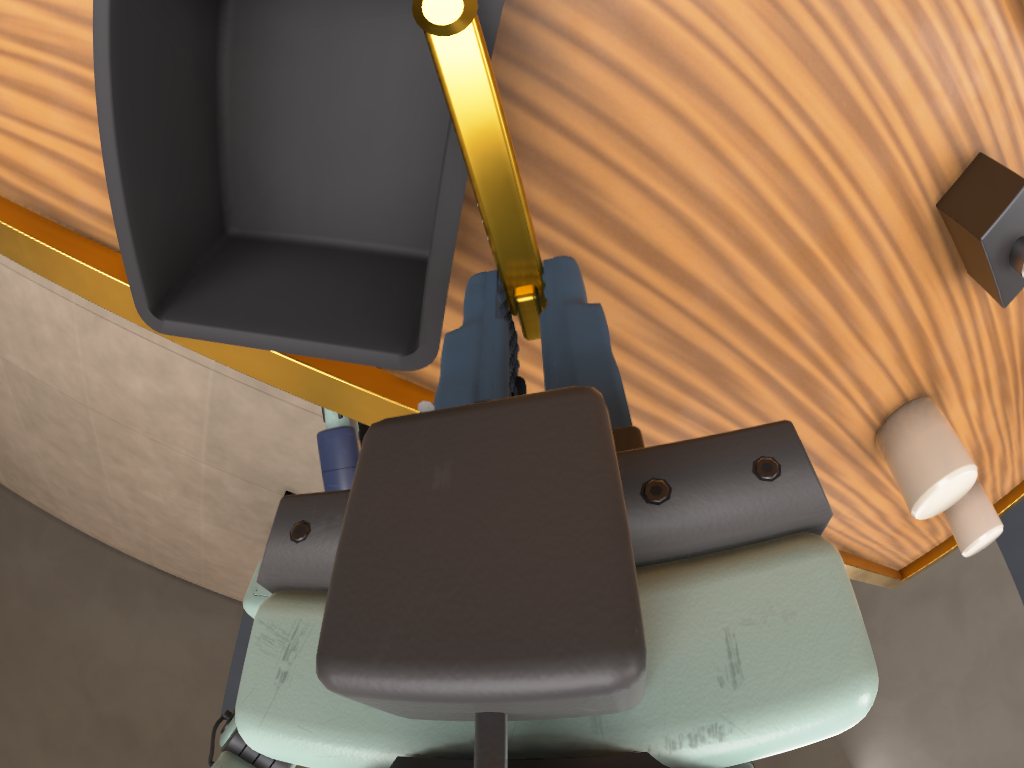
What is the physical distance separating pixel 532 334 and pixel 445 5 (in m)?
0.10

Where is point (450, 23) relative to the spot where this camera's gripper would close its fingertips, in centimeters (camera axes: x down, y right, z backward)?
(-5.8, -2.0, 6.5)

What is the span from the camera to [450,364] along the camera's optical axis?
117 mm

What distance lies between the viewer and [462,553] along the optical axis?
0.04m

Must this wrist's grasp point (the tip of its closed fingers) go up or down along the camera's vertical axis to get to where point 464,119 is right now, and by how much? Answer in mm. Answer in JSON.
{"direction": "up", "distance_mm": 41}

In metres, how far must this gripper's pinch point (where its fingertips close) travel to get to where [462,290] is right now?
0.13

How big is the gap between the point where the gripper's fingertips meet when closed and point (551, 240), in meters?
0.12

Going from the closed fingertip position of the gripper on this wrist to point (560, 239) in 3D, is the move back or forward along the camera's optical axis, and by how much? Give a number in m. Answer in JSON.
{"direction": "forward", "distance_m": 0.101}

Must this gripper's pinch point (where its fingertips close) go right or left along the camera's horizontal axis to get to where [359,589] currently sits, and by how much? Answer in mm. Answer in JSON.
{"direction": "left", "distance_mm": 21}

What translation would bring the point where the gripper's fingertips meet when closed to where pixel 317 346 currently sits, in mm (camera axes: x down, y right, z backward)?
(12, -89, -37)

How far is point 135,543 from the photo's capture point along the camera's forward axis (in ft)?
7.74

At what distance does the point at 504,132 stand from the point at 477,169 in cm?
1.3

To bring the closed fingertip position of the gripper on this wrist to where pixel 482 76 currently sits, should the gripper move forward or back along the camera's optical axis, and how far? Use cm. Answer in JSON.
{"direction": "back", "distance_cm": 5.3}

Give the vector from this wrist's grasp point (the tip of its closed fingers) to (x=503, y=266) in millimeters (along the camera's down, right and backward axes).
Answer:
(-8, -8, 14)

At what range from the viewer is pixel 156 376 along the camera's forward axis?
1342 millimetres

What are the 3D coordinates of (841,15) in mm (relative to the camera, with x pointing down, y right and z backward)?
(-192, 172, -153)

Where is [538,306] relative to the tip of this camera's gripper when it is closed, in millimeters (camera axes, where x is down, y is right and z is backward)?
(4, 2, 10)

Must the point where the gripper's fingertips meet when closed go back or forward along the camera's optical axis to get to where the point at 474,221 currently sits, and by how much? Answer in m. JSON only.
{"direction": "forward", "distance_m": 0.093}

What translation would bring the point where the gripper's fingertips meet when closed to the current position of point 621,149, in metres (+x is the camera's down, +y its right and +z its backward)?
(-0.092, 0.050, -0.064)
